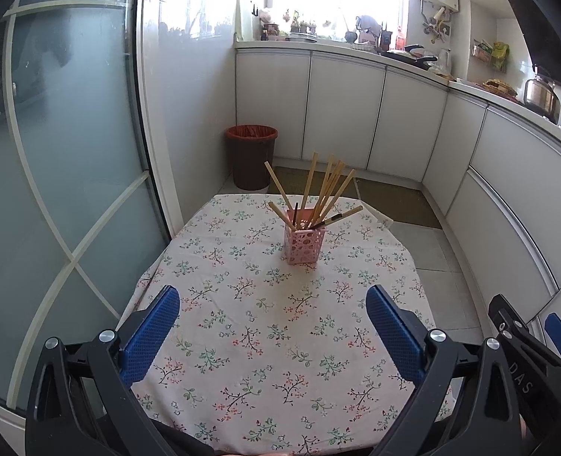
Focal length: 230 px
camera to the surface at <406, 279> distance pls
Estimated at 0.480 meters.
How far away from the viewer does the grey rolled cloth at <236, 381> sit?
I don't see the grey rolled cloth anywhere in the frame.
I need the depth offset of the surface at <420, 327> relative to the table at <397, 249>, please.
Estimated -0.486 meters.
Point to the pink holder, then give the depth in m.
<304, 244>, 0.474 meters
